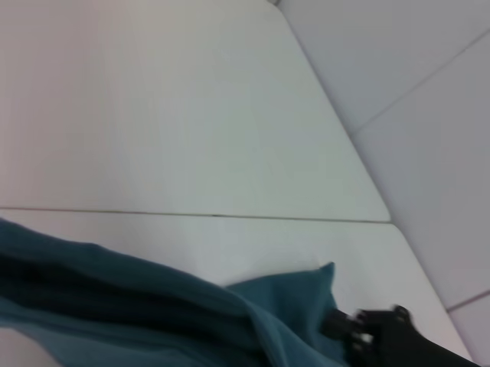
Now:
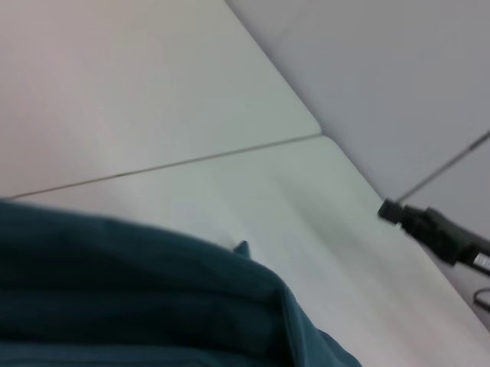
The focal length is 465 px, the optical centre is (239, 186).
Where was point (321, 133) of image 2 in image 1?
[390, 221]
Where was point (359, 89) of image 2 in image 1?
[438, 188]
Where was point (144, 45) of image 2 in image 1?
[250, 106]
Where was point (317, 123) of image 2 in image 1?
[387, 211]
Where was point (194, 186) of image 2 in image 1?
[276, 241]
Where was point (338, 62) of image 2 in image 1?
[421, 158]
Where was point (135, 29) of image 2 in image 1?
[246, 90]
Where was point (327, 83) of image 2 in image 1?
[406, 176]
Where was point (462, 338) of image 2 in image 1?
out of view
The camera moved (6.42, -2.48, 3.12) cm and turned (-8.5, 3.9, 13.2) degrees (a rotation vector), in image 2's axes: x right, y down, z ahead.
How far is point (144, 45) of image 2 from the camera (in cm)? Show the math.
Match in image 1: (250, 106)
Lens distortion: small
Without the rotation = (250, 106) rotated by (8.5, -3.9, -13.2) degrees = (191, 36)
Shift in x = 191 - 144 = 47 px
Pixels from centre = 191 - 239 = -48 px
Depth = (focal length * move right - pixels from centre * move ahead) / shift = (465 * 6.42 - (-48) * 3.12) / 47 = (2985.3 - (-149.76)) / 47 = 3135.06 / 47 = 66.7 cm
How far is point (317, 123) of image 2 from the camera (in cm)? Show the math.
Match in image 1: (387, 211)
Lens distortion: small
Without the rotation = (387, 211) rotated by (8.5, -3.9, -13.2) degrees = (348, 112)
Shift in x = 348 - 317 = 31 px
Pixels from centre = 348 - 239 = 109 px
Depth = (focal length * move right - pixels from centre * move ahead) / shift = (465 * 6.42 - 109 * 3.12) / 31 = (2985.3 - 340.08) / 31 = 2645.22 / 31 = 85.3 cm
